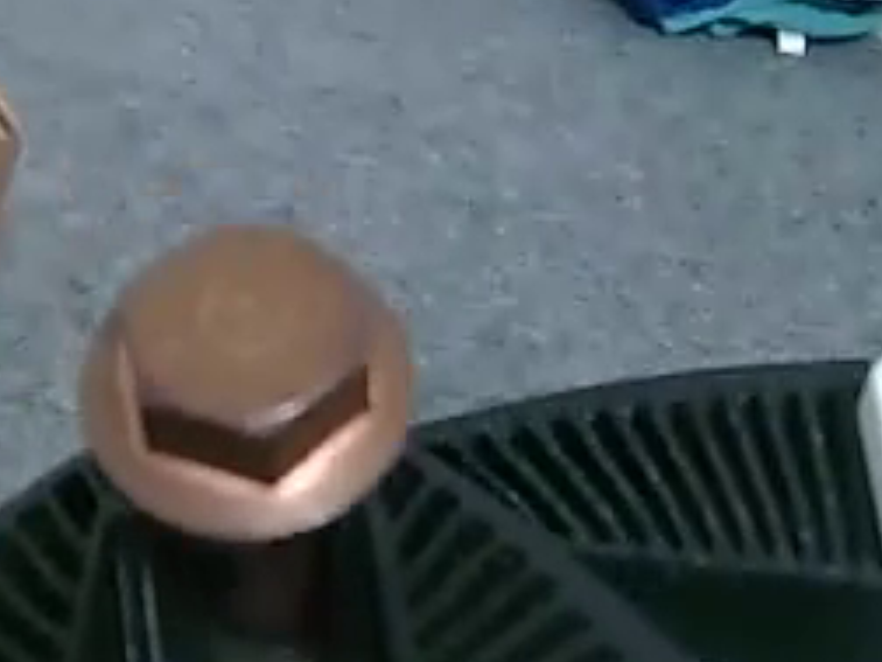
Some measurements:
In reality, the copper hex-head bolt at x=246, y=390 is 1.9 cm wide.
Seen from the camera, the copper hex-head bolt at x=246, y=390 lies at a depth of 9.2 cm.
